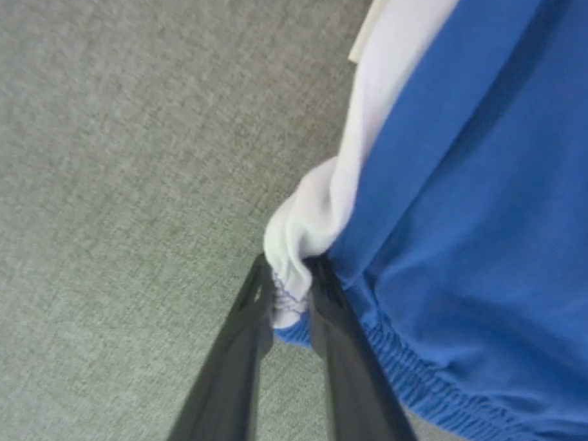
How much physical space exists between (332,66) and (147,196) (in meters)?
0.07

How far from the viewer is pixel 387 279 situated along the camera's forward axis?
0.314ft

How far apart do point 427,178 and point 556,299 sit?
58 mm

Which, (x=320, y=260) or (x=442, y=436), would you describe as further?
(x=442, y=436)

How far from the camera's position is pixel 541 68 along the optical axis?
7.7 centimetres

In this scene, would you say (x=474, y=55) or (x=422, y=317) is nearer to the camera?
(x=474, y=55)

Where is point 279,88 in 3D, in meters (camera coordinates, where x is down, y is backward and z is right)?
(-0.040, -0.095, -0.005)

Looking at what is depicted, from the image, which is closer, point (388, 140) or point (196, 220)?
point (388, 140)

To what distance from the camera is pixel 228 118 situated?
0.10 metres

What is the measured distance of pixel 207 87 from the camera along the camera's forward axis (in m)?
0.10

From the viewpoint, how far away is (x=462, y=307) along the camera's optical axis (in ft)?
0.32

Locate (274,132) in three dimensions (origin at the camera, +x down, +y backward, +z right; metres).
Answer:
(-0.027, -0.098, -0.006)

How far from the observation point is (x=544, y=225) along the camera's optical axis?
0.09 meters

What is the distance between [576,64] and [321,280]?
0.286 feet

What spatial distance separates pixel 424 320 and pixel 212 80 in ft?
0.33

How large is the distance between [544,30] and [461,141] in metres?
0.03

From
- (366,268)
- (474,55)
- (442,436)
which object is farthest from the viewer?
(442,436)

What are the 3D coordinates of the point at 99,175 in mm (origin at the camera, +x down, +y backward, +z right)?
(-16, -110, -67)

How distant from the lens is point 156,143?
4.12 inches

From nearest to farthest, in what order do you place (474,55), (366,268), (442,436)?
(474,55)
(366,268)
(442,436)

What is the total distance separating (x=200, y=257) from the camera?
11.0 centimetres

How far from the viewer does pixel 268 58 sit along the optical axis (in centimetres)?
9.4

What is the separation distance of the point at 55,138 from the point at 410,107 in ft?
0.38
